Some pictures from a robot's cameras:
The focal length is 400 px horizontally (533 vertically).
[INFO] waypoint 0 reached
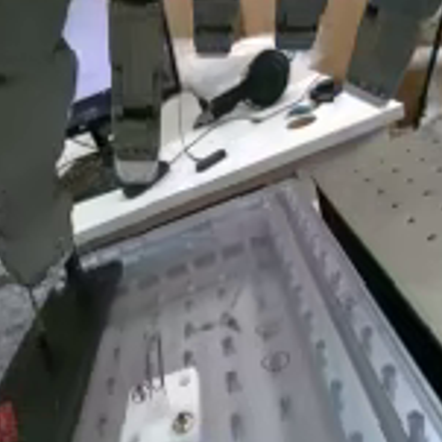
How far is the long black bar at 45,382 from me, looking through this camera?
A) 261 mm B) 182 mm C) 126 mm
A) 261 mm
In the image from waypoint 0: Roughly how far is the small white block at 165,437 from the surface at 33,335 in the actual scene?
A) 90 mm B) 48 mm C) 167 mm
C) 167 mm
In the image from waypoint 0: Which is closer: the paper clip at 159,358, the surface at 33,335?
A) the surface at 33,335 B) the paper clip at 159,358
B) the paper clip at 159,358
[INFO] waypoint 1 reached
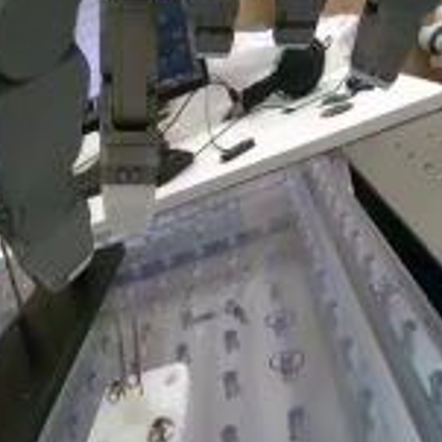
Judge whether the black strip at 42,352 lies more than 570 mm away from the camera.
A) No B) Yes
A) No
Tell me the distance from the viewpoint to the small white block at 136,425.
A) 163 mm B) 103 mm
A) 163 mm
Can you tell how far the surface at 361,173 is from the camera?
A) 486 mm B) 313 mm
B) 313 mm
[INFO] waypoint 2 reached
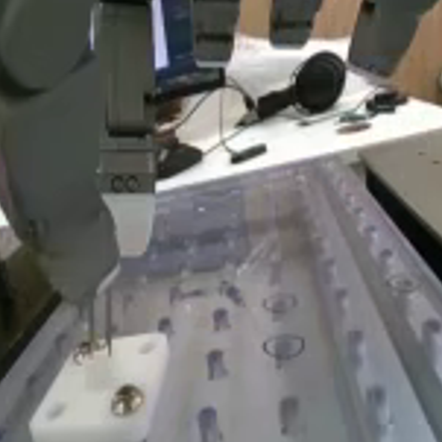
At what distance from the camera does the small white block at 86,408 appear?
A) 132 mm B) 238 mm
A) 132 mm
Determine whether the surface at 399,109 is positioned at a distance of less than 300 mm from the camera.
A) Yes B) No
B) No
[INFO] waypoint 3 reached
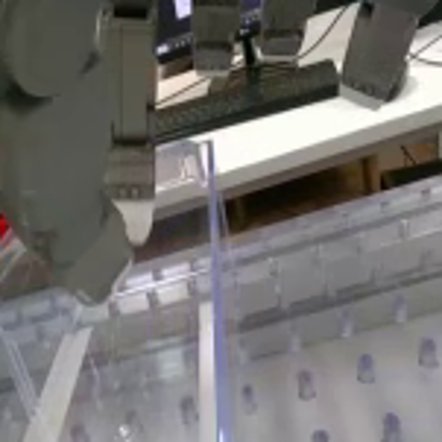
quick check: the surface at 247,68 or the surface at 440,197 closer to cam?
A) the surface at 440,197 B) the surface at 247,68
A) the surface at 440,197
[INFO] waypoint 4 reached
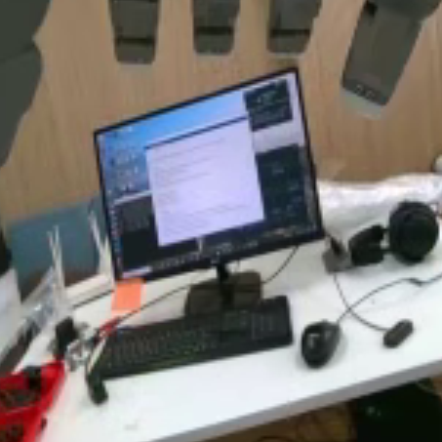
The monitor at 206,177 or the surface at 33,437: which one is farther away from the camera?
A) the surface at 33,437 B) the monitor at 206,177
B) the monitor at 206,177
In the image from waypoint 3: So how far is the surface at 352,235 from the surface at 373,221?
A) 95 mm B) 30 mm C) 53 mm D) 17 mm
D) 17 mm
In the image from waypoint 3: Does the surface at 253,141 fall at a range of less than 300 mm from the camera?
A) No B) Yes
A) No
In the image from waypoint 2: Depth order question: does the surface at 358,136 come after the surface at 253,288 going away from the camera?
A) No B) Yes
B) Yes
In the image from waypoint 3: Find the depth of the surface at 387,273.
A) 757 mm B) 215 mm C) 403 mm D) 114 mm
B) 215 mm
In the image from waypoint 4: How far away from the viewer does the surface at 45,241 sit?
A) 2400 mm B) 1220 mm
A) 2400 mm
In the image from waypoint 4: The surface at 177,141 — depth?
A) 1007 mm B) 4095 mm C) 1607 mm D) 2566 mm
A) 1007 mm
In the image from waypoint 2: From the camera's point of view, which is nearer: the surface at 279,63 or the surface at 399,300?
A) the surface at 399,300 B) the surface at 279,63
A) the surface at 399,300
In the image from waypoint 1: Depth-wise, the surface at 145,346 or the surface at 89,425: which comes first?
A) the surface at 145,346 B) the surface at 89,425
B) the surface at 89,425
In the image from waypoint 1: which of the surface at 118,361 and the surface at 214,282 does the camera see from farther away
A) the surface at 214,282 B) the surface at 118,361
A) the surface at 214,282
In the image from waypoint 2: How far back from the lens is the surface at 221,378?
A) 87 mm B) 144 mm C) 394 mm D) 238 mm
B) 144 mm
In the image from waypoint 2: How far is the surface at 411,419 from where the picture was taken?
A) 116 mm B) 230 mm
A) 116 mm
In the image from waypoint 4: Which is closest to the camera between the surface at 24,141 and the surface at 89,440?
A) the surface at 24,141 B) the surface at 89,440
B) the surface at 89,440
